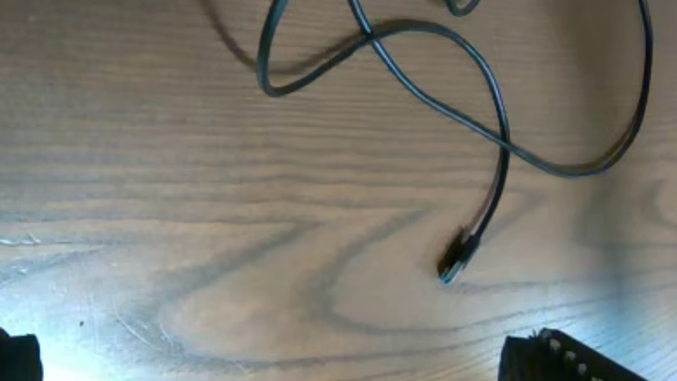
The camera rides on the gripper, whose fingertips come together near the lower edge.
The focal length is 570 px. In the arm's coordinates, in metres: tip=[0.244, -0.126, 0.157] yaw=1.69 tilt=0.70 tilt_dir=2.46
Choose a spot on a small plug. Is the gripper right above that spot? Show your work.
Small plug: at (465, 246)
Where the gripper would land: (67, 243)
Offset right in the image ≈ 0.242 m
Offset up in the image ≈ -0.017 m
Image right, in the arm's axes = (cos(yaw), sin(yaw)) = (cos(1.69), sin(1.69)) = (-0.119, 0.993)
Image up, in the arm's axes = (-sin(yaw), cos(yaw)) = (-0.993, -0.119)
Move = offset right × image right + offset up × image up = 0.242 × (-0.119, 0.993) + (-0.017) × (-0.993, -0.119) = (-0.012, 0.242) m
New position = tip + move = (0.244, -0.126) + (-0.012, 0.242) = (0.232, 0.116) m
Distance to move = √((-0.012)² + 0.242²) = 0.242 m
Lined up (within 0.02 m)? 0.242 ≥ 0.02, so no
